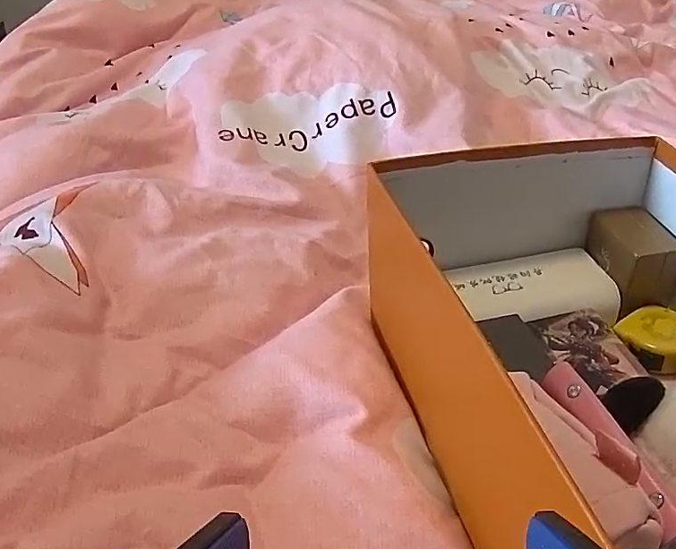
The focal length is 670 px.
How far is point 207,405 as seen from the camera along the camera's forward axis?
0.366m

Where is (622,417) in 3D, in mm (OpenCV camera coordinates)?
(130, 63, 281)

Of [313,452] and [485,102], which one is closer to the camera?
[313,452]

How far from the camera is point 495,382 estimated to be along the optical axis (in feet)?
0.788

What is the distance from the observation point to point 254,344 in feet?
1.352

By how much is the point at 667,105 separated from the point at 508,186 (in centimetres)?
42.0

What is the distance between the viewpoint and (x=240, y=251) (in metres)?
0.459

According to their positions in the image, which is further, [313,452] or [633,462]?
[313,452]

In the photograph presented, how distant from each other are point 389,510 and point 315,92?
42.2 centimetres

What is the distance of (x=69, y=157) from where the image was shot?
1.763ft

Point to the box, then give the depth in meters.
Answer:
(438, 324), 0.297 meters

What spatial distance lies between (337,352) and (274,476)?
0.088 metres

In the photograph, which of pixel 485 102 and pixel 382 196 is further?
pixel 485 102

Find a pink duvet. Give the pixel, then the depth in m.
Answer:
(72, 324), 0.377 m

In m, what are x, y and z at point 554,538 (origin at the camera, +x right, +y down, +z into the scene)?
(0.039, 0.047, 0.111)

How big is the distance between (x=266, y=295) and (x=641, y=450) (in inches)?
10.01

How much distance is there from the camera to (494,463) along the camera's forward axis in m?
0.253

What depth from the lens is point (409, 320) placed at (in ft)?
1.126

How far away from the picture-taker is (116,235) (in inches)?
17.94
